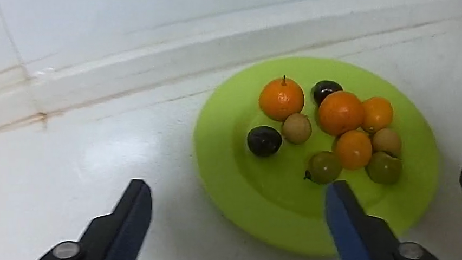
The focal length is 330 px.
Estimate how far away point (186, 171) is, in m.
0.27
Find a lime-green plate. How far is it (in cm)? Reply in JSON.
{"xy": [221, 183], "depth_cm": 24.6}
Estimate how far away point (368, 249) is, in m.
0.08
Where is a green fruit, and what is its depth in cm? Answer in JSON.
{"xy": [325, 167], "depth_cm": 24.5}
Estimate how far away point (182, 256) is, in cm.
21.9
